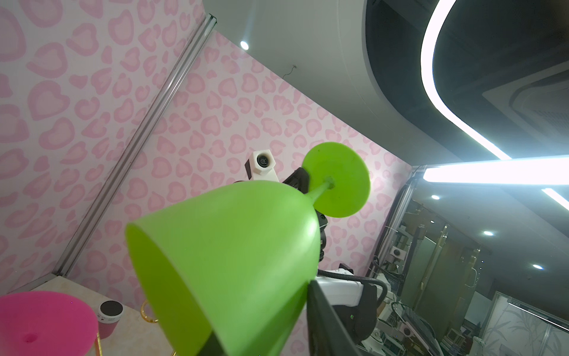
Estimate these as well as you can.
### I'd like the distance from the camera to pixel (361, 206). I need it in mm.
The depth is 188 mm.

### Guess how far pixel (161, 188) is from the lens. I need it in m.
About 0.722 m.

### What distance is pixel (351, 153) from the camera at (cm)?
Pixel (351, 153) sits about 18.3 cm away.

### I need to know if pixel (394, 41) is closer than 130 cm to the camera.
no

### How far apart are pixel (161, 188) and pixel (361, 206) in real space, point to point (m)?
They're about 0.731 m apart.

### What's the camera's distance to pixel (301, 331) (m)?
Maybe 0.802 m.

